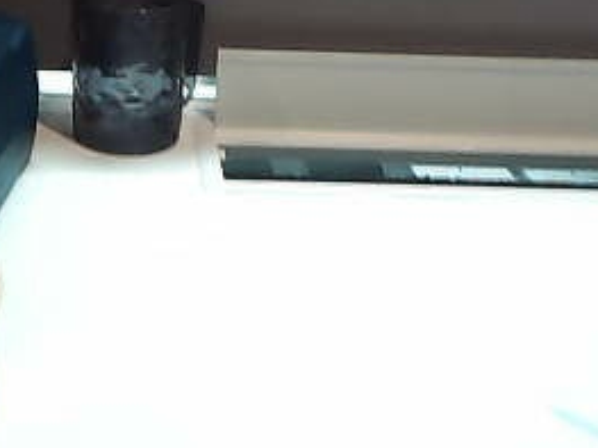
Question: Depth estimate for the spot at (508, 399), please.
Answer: Roughly 47.8 centimeters.

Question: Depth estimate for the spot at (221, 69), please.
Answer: Roughly 70.0 centimeters.

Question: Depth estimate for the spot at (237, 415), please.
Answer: Roughly 44.6 centimeters.

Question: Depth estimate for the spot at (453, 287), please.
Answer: Roughly 55.8 centimeters.

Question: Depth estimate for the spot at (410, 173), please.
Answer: Roughly 68.0 centimeters.

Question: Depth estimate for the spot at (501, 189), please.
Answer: Roughly 67.1 centimeters.

